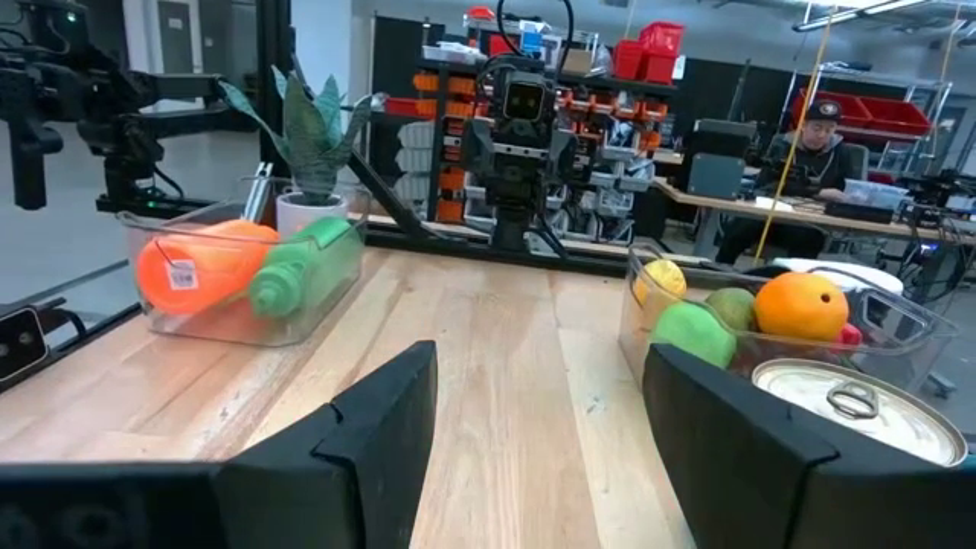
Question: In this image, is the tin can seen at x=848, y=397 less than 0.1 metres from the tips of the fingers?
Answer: No

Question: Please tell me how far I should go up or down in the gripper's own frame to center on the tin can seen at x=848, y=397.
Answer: Down: 0.092 metres

